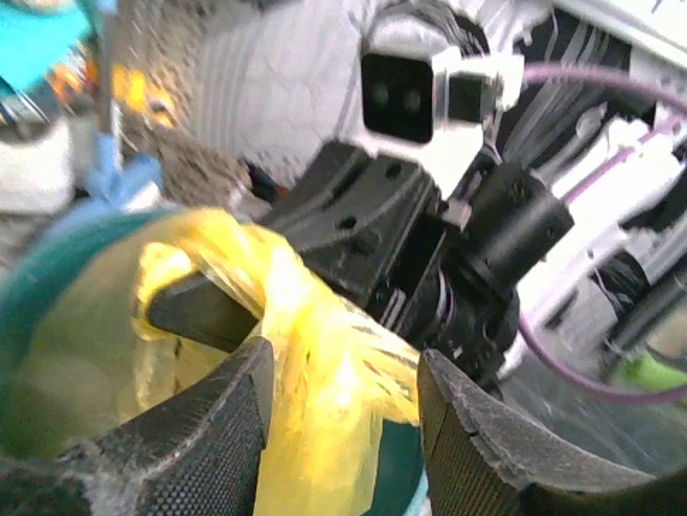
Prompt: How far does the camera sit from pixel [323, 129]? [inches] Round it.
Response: 35 in

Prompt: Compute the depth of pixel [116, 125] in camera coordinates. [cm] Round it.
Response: 68 cm

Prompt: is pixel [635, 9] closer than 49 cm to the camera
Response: No

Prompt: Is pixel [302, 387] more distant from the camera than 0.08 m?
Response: Yes

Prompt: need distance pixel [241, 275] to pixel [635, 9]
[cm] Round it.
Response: 69 cm

